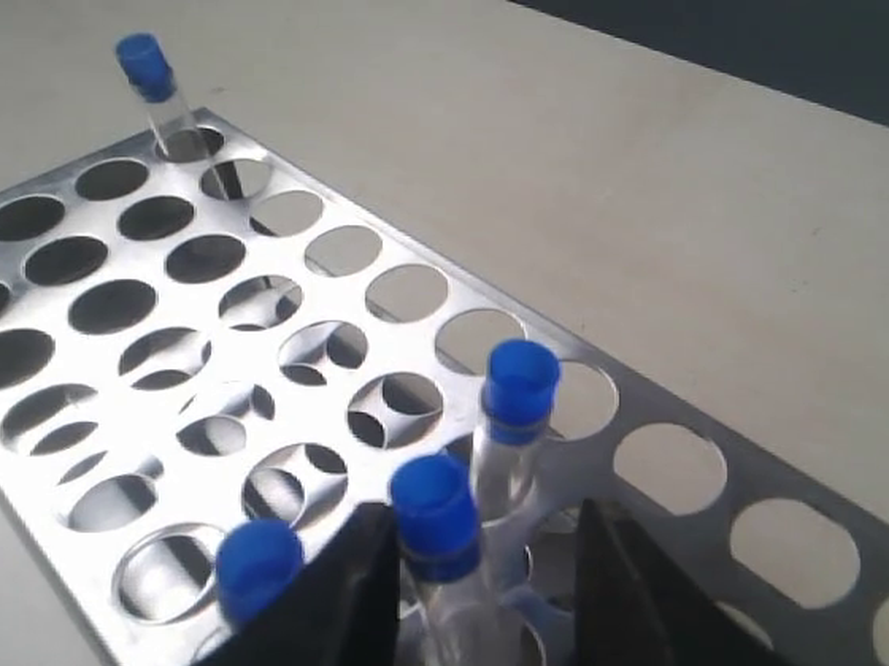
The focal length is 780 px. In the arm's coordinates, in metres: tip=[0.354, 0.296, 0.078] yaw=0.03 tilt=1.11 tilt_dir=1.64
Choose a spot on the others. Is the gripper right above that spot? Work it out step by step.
Others: at (257, 571)
Where the gripper would land: (489, 554)
Offset right in the image ≈ -0.029 m
Offset up in the image ≈ -0.010 m
Image right, in the arm's axes = (cos(yaw), sin(yaw)) = (cos(0.03), sin(0.03)) = (1.000, 0.030)
Image up, in the arm's axes = (-sin(yaw), cos(yaw)) = (-0.030, 1.000)
Move = offset right × image right + offset up × image up = -0.029 × (1.000, 0.030) + (-0.010) × (-0.030, 1.000) = (-0.029, -0.011) m
Target = tip + move = (0.354, 0.296) + (-0.029, -0.011) = (0.325, 0.285) m
Distance to move = √((-0.029)² + (-0.011)²) = 0.031 m
Lined up (within 0.02 m)? 0.031 ≥ 0.02, so no
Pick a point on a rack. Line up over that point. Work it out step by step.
Rack: at (724, 500)
Where the gripper would land: (489, 554)
Offset right in the image ≈ 0.043 m
Offset up in the image ≈ 0.021 m
Image right, in the arm's axes = (cos(yaw), sin(yaw)) = (cos(0.03), sin(0.03)) = (1.000, 0.030)
Image up, in the arm's axes = (-sin(yaw), cos(yaw)) = (-0.030, 1.000)
Move = offset right × image right + offset up × image up = 0.043 × (1.000, 0.030) + 0.021 × (-0.030, 1.000) = (0.042, 0.022) m
Target = tip + move = (0.354, 0.296) + (0.042, 0.022) = (0.396, 0.318) m
Distance to move = √(0.042² + 0.022²) = 0.047 m
Lined up before the move (within 0.02 m)? 0.047 ≥ 0.02, so no
